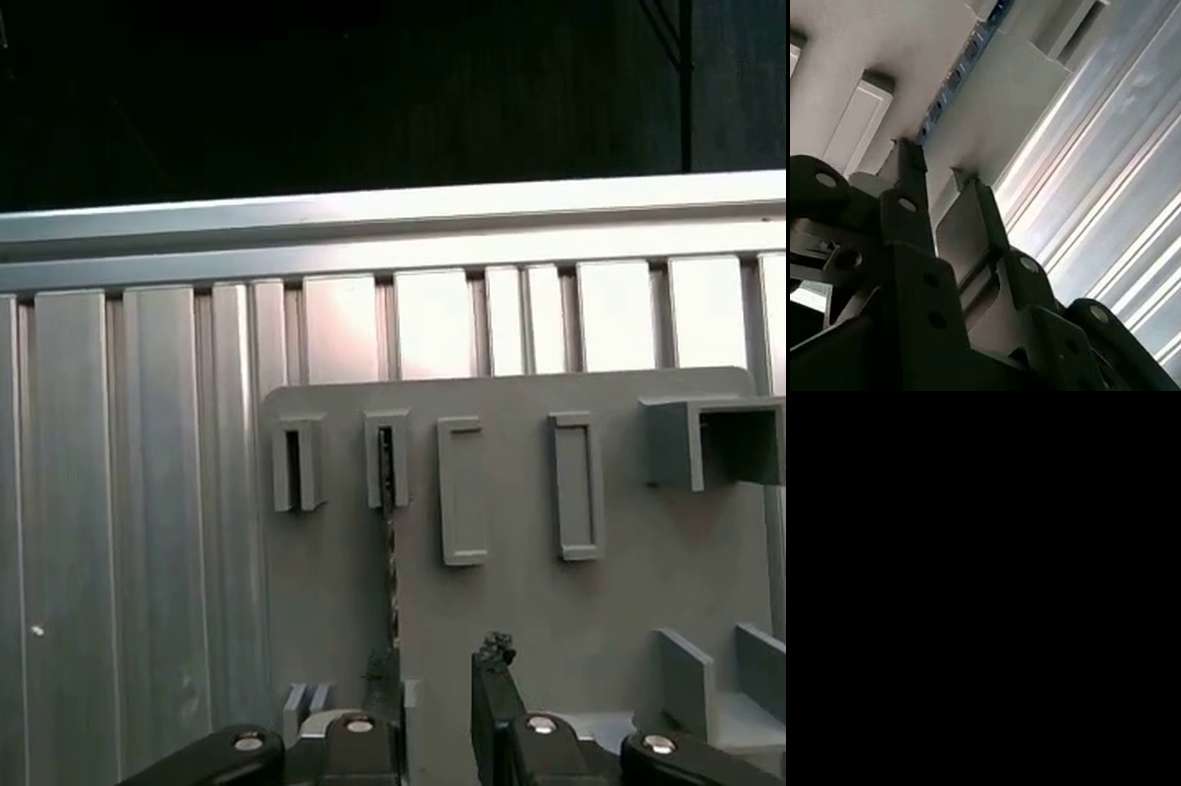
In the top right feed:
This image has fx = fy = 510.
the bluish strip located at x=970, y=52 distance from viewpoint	24.0 cm
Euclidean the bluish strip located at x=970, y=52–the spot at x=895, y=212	14.4 cm
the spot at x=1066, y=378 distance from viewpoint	8.7 cm
